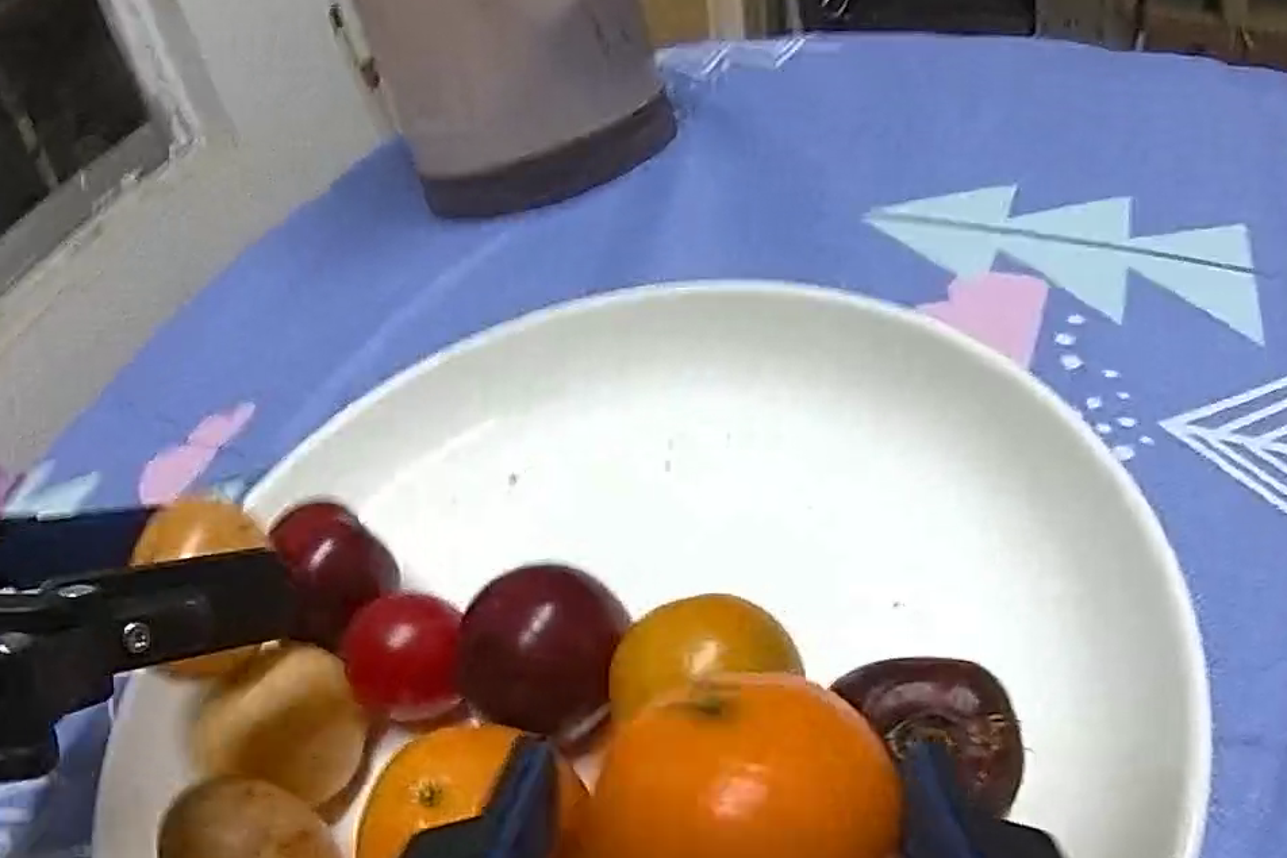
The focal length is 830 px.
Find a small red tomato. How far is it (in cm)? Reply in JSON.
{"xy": [402, 651], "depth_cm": 17.5}
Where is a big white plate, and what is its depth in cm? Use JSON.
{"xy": [1010, 470], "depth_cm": 18.5}
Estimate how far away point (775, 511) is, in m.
0.214
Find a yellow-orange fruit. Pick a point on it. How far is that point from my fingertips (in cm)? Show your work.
Where the fingertips would meet: at (734, 780), depth ≈ 12.9 cm
Yellow-orange fruit: at (700, 646), depth ≈ 14.6 cm
Forward = object depth - fingertip depth = 14.6 - 12.9 = 1.7 cm
Right of the fingertips ≈ -0.6 cm
Down from the fingertips ≈ -2.0 cm
Total distance = sqrt(forward^2 + right^2 + down^2) = sqrt(1.7^2 + (-0.6)^2 + (-2.0)^2) = 2.7 cm
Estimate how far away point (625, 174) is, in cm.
41.1
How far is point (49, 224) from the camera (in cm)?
90.4
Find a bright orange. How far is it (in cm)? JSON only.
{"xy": [742, 816], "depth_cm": 10.3}
